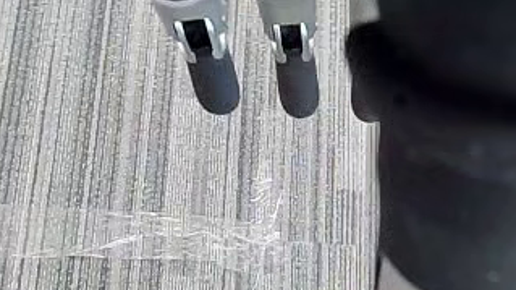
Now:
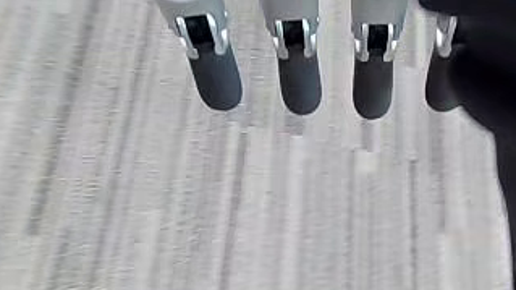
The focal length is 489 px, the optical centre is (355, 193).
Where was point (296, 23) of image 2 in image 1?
on the gripper
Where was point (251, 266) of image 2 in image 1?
hidden
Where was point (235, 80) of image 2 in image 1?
on the gripper
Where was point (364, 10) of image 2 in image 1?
on the gripper
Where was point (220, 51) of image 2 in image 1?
on the gripper
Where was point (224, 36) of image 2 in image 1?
on the gripper
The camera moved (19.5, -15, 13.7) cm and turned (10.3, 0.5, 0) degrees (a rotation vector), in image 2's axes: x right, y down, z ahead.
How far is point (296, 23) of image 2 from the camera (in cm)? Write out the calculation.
Same point in image 1: it moves with the camera, so can't triangulate
Estimated depth ≈ 13.8 cm
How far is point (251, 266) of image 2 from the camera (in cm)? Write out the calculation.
Same point in image 1: hidden, so can't triangulate
Estimated depth ≈ 63.4 cm
